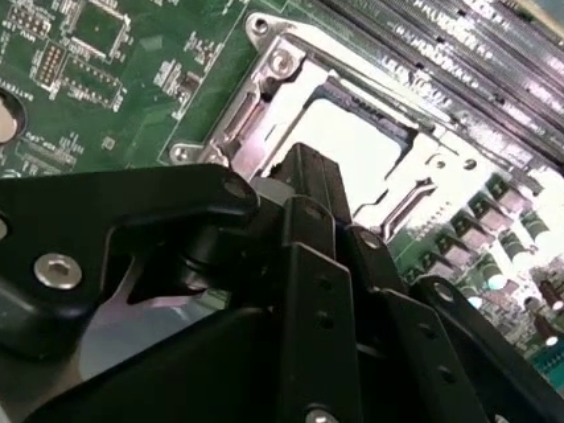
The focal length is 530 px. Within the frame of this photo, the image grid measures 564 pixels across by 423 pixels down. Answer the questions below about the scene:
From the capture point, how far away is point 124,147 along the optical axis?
19.8 cm

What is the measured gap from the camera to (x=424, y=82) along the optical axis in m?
0.182

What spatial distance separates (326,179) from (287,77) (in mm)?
47

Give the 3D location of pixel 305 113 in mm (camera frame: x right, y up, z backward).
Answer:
(8, 34, -183)

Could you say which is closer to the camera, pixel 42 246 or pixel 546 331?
pixel 42 246

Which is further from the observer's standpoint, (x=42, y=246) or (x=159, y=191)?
(x=159, y=191)

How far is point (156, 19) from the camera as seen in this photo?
173mm

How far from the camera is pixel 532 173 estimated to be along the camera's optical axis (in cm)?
20.5

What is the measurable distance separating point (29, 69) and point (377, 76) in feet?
0.400

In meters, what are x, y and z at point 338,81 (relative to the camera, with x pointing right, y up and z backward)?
(0.019, 0.045, -0.180)

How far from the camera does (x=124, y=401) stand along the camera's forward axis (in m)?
0.065

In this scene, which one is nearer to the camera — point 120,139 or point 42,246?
point 42,246

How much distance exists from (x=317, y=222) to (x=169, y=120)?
0.305 feet

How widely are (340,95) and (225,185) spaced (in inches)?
3.21

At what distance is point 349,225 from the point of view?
0.133m

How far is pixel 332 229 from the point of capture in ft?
0.405

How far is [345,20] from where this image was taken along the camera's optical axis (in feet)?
0.560

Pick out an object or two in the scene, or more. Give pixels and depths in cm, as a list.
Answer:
- cpu (362, 134): 18.6 cm
